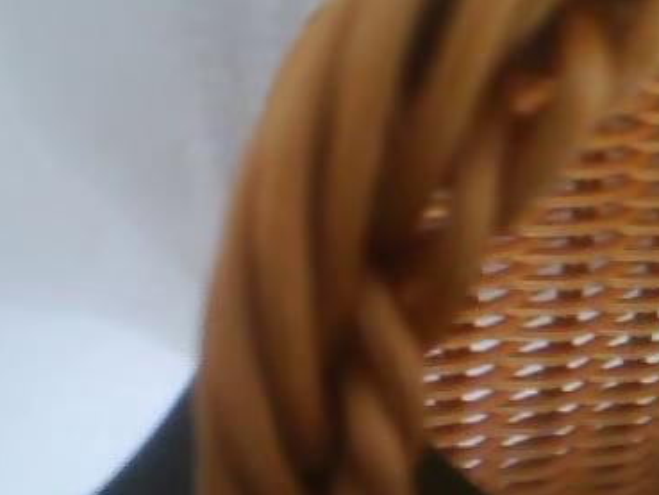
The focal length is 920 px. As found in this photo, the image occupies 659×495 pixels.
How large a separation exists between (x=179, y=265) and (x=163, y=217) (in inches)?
0.53

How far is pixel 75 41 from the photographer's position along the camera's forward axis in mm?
181

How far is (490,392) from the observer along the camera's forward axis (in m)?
0.183

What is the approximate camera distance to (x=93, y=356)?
21.3cm

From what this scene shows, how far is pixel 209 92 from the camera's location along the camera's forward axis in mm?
195

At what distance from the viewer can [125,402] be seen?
0.727 ft

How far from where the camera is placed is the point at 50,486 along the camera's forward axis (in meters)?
0.224

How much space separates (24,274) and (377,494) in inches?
5.29

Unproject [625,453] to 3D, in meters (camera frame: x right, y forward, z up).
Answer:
(0.062, 0.199, -0.043)

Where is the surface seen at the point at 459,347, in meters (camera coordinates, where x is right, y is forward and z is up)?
(0.025, 0.177, -0.019)

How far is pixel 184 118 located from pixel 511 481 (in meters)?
0.102

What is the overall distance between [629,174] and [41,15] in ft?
0.377

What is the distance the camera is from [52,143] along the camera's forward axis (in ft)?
0.616

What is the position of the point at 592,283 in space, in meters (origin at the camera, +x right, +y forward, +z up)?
(0.050, 0.180, -0.007)

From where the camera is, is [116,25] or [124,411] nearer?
[116,25]

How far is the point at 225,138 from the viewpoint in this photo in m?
0.200

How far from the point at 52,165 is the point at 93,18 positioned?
0.104ft

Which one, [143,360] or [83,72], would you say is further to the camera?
[143,360]

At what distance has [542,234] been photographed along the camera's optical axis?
17.3 cm
